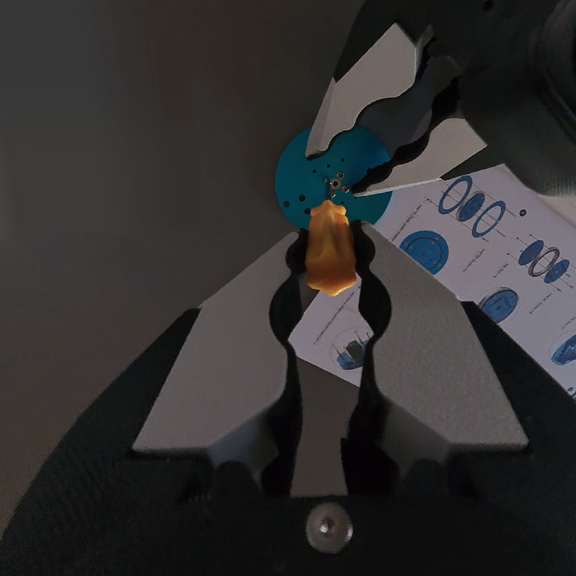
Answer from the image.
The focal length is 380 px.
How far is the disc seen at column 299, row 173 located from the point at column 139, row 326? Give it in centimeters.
Just about 17.5cm.
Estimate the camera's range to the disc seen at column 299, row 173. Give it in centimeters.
Close to 24.6cm.
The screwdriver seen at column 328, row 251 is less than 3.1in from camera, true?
No.
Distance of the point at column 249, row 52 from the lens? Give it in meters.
It's roughly 0.221m from the lens.
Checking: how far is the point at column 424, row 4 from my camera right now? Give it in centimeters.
About 13.3cm.
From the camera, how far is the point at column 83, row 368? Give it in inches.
The depth is 13.3in.
